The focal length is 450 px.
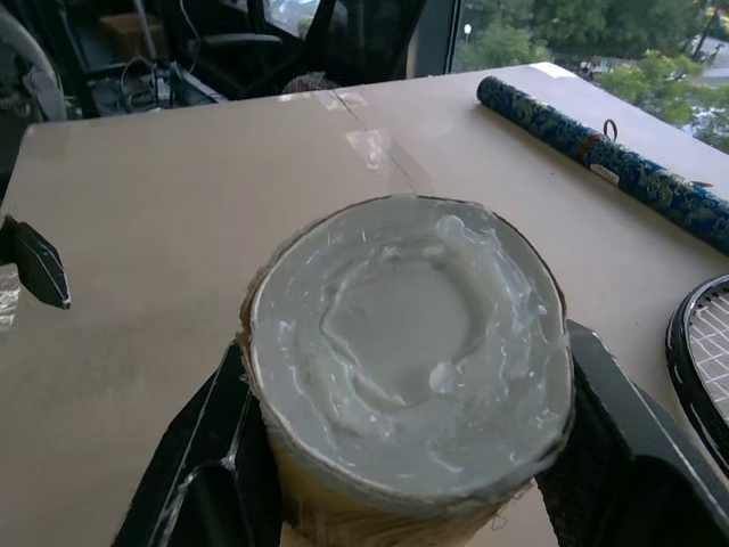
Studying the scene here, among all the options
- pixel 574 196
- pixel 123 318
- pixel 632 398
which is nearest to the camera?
pixel 632 398

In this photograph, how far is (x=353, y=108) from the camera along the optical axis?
1.992ft

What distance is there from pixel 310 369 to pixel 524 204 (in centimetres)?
41.7

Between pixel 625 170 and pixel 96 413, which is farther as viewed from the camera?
pixel 625 170

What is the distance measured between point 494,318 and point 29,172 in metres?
0.57

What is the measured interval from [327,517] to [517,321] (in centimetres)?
4.0

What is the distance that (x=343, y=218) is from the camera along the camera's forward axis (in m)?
0.08

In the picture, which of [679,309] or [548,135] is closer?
[679,309]

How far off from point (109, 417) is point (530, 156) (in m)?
0.48

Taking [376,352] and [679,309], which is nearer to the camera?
[376,352]

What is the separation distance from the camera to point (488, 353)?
6.5cm

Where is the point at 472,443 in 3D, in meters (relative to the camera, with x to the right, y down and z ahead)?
(0.015, 0.023, 0.059)

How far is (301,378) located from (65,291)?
0.26 meters

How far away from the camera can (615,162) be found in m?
0.46

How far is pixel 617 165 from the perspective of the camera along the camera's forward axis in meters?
0.46

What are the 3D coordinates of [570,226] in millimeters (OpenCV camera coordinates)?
(195, -44, 411)

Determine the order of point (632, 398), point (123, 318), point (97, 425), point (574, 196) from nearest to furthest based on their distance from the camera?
point (632, 398)
point (97, 425)
point (123, 318)
point (574, 196)

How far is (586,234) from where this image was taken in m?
0.40

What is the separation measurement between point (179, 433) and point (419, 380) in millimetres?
34

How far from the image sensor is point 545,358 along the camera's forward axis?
0.06 metres

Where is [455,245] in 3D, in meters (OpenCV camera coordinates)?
(0.016, -0.005, 0.074)

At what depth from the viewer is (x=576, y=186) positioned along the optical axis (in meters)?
0.47

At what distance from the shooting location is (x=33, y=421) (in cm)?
26.6
